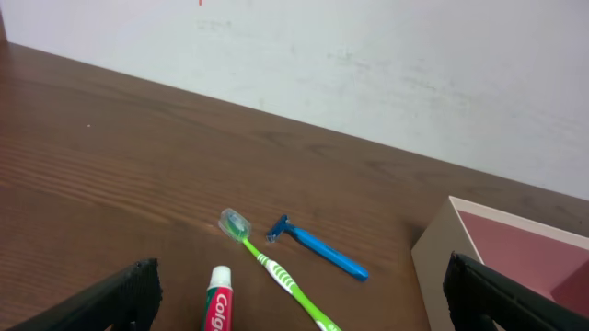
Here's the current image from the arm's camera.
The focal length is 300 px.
A stop to keep the toothpaste from being dragged toward the gripper should go on which side of the toothpaste, left or right, in the camera's view?
a. left
b. right
=> b
In the camera view, is neither 'the gripper is left of the toothpaste' nor 'the toothpaste is right of the gripper' false?
a. yes
b. no
=> b
